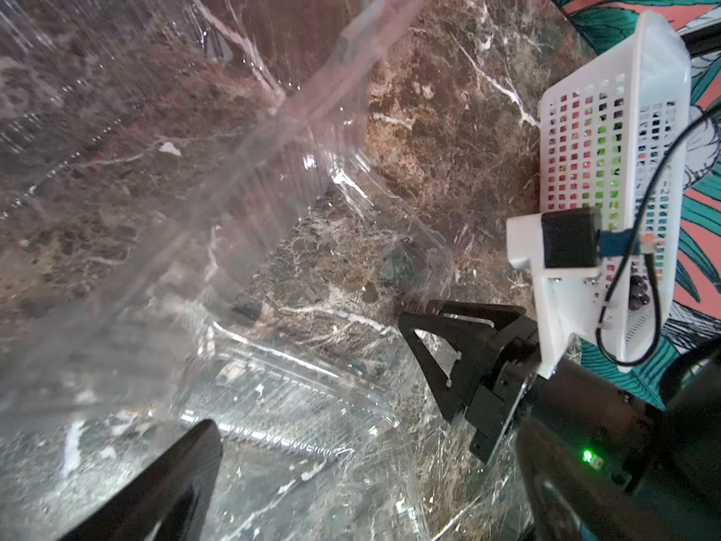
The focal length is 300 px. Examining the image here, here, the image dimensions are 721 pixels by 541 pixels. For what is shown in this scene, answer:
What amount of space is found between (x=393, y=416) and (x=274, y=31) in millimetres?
286

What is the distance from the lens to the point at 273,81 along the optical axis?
0.183 m

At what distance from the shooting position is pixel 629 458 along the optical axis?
13.8 cm

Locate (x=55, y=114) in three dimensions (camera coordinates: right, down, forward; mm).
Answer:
(-132, -63, 131)

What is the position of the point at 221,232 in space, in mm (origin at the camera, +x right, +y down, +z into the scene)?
(-80, -21, 176)

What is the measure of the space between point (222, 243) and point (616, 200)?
363mm

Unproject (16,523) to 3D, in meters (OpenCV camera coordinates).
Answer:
(-0.152, 0.105, 0.139)

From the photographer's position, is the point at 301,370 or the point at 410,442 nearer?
the point at 301,370

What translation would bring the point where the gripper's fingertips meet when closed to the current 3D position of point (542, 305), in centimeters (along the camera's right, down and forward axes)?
(10.2, -3.0, 7.4)

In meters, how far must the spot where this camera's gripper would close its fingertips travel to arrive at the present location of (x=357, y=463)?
0.187

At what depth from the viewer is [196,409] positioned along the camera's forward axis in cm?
17.8

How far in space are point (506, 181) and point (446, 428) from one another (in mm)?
267

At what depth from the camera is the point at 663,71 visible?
1.295 feet

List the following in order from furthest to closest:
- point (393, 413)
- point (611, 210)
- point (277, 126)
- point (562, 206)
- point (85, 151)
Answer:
point (562, 206)
point (611, 210)
point (393, 413)
point (277, 126)
point (85, 151)

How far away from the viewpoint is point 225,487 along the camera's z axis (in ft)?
0.629

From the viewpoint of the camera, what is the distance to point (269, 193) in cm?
18.9

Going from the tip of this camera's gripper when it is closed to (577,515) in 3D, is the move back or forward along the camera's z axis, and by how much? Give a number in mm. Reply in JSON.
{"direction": "back", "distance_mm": 25}

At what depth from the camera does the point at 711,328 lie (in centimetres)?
47.5

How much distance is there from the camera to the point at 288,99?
7.47 inches

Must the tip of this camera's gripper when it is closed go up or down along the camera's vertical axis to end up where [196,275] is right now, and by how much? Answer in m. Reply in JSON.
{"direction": "up", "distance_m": 0.045}

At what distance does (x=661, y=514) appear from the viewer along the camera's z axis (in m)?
0.130

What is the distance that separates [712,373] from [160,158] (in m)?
0.249

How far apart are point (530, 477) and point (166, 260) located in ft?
0.587

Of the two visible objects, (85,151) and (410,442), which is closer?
(85,151)

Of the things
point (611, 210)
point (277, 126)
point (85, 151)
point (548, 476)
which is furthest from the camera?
point (611, 210)

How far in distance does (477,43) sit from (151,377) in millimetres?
372

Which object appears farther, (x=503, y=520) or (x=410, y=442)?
(x=503, y=520)
